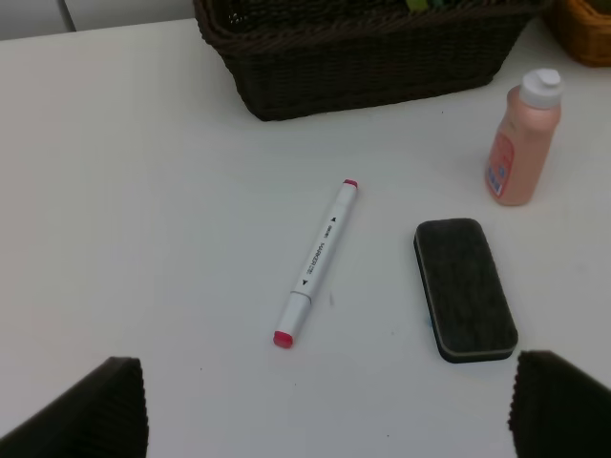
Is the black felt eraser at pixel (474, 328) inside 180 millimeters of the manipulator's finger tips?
No
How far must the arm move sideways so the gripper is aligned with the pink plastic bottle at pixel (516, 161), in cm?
Right: 14.9 centimeters
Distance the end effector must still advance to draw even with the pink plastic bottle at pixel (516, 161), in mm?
Approximately 308 millimeters
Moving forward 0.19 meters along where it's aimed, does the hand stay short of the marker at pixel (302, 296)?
Yes
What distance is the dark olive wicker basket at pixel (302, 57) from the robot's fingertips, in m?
Approximately 0.377 meters
